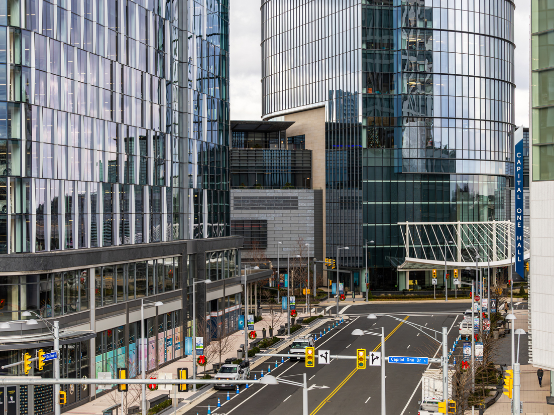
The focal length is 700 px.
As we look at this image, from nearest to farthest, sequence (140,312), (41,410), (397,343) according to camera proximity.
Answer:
(41,410)
(140,312)
(397,343)

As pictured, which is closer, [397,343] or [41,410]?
[41,410]

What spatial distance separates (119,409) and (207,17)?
39562 mm

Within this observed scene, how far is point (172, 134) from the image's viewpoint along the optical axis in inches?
2441

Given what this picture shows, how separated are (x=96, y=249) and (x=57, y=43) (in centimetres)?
1428

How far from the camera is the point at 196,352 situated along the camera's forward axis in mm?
50650

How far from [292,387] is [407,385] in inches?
326

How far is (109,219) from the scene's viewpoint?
52.4 meters

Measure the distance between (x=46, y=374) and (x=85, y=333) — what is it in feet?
13.2

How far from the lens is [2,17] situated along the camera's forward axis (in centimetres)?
4203

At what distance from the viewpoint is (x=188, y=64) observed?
6477 cm

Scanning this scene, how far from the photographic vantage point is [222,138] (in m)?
72.6

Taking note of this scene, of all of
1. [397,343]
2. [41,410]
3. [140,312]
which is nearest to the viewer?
[41,410]

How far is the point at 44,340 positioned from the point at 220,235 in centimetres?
3101

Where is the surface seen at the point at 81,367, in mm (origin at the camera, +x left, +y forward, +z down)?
(13150, 47240, 10782)

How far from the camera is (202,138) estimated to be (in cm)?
6778

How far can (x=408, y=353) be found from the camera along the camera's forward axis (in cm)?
5916

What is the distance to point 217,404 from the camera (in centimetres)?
4577

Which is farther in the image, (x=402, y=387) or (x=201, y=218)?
(x=201, y=218)

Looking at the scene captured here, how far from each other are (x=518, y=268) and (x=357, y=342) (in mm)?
20065

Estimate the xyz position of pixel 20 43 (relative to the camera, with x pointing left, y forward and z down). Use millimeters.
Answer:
(15691, 42855, -10010)

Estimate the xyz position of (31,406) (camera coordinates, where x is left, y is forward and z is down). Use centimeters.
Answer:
(1481, 4228, 1199)

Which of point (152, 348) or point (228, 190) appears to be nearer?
point (152, 348)
